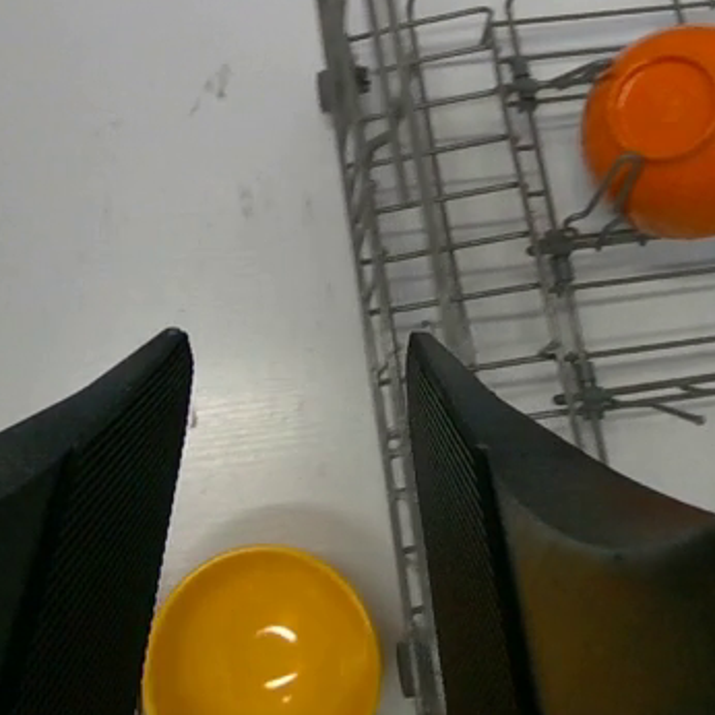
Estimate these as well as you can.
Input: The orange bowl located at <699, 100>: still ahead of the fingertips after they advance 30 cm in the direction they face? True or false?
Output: False.
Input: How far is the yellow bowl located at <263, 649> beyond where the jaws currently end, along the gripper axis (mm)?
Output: Around 23 mm.
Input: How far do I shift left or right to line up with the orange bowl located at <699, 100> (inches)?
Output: Right 7.2 in.
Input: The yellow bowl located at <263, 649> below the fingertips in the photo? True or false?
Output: True.
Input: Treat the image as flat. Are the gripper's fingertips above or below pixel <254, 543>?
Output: Above.
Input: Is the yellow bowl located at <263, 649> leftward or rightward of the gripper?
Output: Left.
